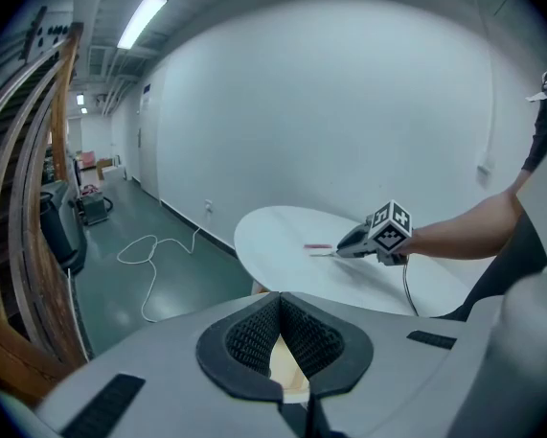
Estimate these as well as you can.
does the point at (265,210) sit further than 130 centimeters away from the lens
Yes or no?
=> No.
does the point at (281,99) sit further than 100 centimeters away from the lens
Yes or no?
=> No.
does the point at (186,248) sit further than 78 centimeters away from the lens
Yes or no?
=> Yes.
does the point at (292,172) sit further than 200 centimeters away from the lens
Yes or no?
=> No.
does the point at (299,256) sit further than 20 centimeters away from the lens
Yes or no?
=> Yes.
